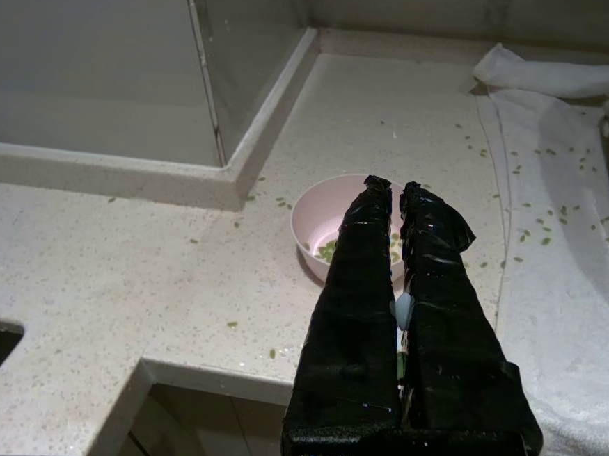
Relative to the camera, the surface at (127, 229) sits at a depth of 18 in.
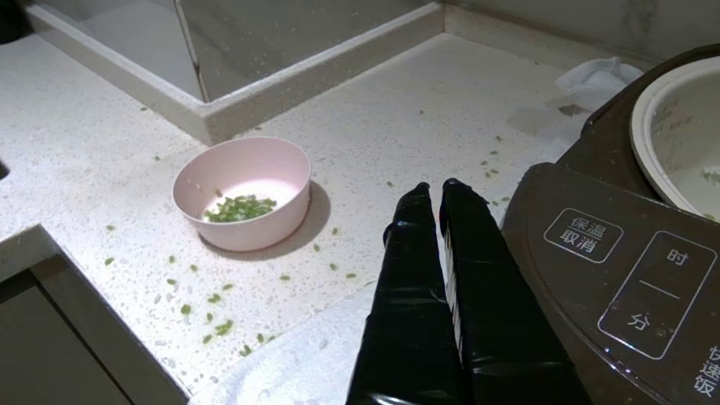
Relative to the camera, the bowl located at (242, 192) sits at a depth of 19 in.
